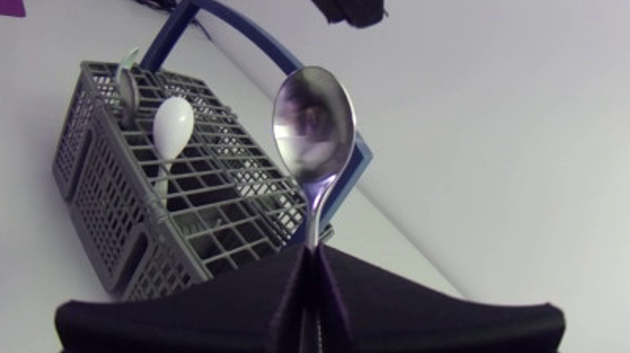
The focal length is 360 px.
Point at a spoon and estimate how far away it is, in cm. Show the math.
Position in the image: (315, 113)
Endpoints: (282, 158), (347, 158)
Size in pixels = 347 − 282 = 65 px
True size ≈ 2.1 cm
Distance from the camera = focal length × true size ÷ size in pixels = 360 × 2.1 ÷ 65 = 11.6 cm
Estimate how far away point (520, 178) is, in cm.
62.7
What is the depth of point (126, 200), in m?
0.211
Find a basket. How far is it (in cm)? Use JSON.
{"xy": [175, 225], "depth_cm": 18.5}
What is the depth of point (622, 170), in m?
0.520
